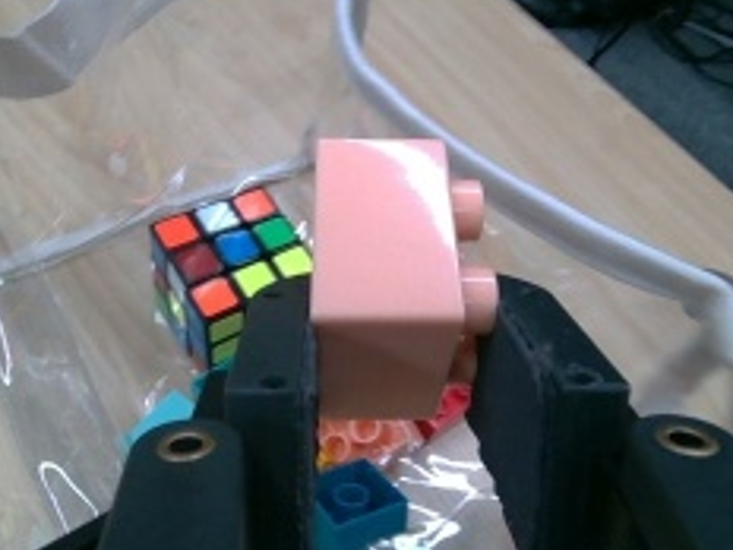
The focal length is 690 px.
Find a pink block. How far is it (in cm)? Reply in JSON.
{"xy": [387, 270], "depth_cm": 8.8}
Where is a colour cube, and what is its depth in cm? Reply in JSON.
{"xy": [229, 263], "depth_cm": 28.7}
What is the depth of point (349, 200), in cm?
9.5
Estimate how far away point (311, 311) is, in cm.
8.7
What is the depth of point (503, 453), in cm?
8.4
